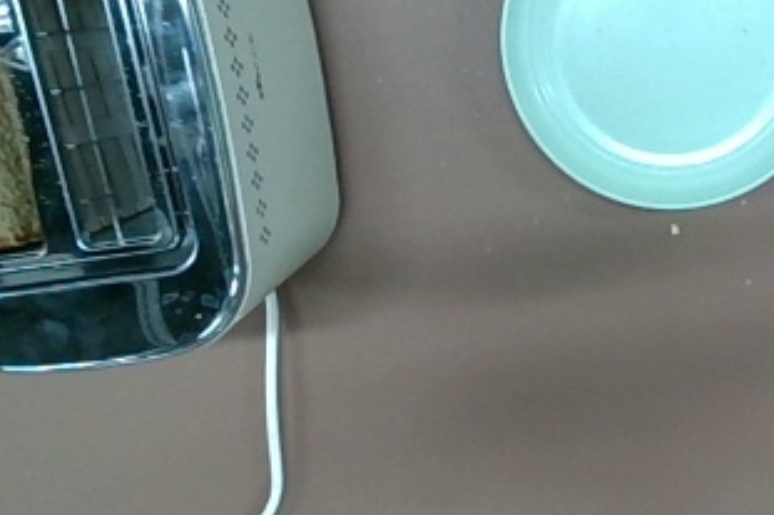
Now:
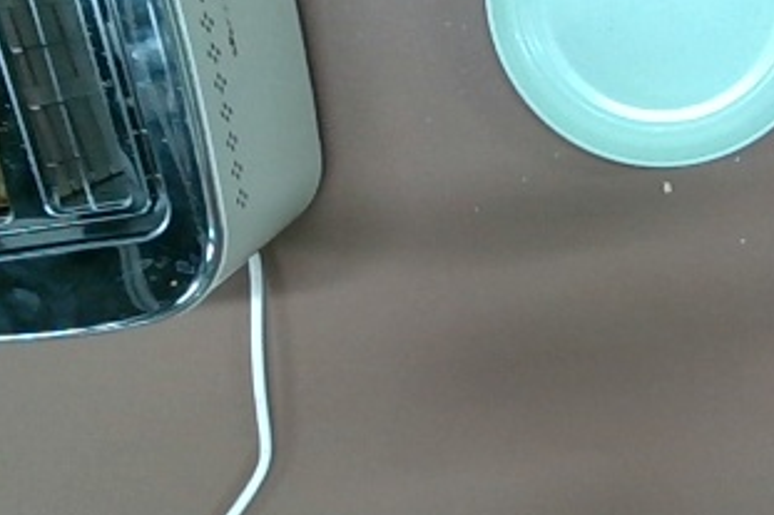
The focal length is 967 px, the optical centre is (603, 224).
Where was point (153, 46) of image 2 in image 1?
[185, 88]
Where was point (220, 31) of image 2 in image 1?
[248, 75]
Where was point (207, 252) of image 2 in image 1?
[232, 287]
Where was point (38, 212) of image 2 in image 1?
[70, 247]
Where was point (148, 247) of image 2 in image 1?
[173, 281]
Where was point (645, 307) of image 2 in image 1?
[653, 346]
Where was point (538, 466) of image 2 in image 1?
[546, 504]
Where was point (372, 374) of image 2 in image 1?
[383, 411]
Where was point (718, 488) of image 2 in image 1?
out of view
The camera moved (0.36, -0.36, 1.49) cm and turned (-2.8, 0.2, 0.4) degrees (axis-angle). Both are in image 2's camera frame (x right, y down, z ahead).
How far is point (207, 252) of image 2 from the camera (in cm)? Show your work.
In image 1: (232, 287)
Lens distortion: small
Without the rotation = (232, 287) rotated by (2.8, -0.2, -0.4) degrees = (229, 242)
Shift in x = 229 - 207 = 22 px
Pixels from centre = 229 - 603 = -374 px
Depth = (focal length × move right - pixels from centre × move ahead) / shift = (967 × 0.36 - (-374) × 1.49) / 22 = (348.12 - (-557.26)) / 22 = 905.38 / 22 = 41.2 cm
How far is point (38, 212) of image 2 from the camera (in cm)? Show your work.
In image 1: (70, 247)
Lens distortion: small
Without the rotation = (70, 247) rotated by (2.8, -0.2, -0.4) degrees = (66, 203)
Shift in x = 66 - 38 = 28 px
Pixels from centre = 66 - 603 = -537 px
Depth = (focal length × move right - pixels from centre × move ahead) / shift = (967 × 0.36 - (-537) × 1.49) / 28 = (348.12 - (-800.13)) / 28 = 1148.25 / 28 = 41.0 cm
